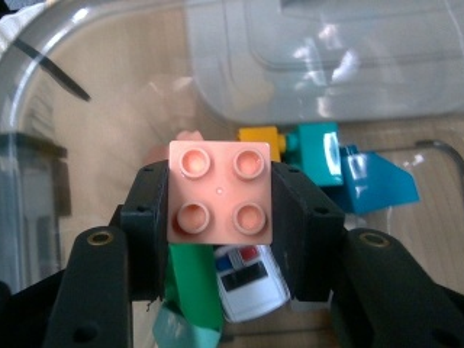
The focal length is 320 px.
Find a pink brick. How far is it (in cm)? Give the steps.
Position in the image: (219, 210)
Edges: (219, 142), (219, 244)
Apparent size = 244 - 142 = 102 px
Actual size ≈ 3.4 cm
Distance from the camera = focal length × actual size / apparent size = 320 × 3.4 / 102 = 10.7 cm
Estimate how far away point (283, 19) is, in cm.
19.5
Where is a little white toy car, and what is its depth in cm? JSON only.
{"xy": [254, 293], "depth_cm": 14.5}
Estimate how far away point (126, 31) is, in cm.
8.0
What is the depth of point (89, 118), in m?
0.10
